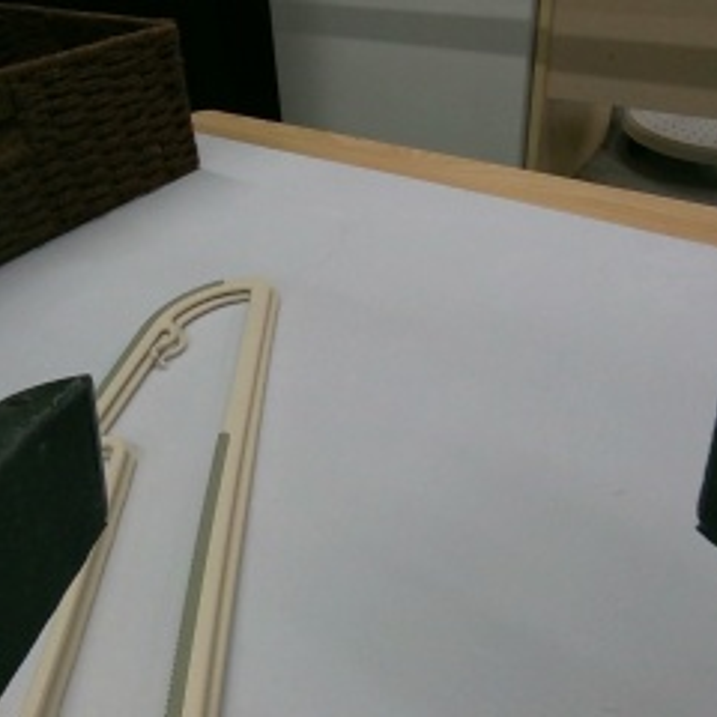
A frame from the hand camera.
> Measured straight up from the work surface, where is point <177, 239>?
0.0 cm
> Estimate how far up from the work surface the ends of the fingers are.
14.7 cm
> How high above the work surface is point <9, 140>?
8.0 cm
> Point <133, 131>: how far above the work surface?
5.4 cm
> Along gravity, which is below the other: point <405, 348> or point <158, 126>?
point <405, 348>
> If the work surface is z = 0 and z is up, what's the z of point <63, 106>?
8.9 cm
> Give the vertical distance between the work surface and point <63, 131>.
7.3 cm
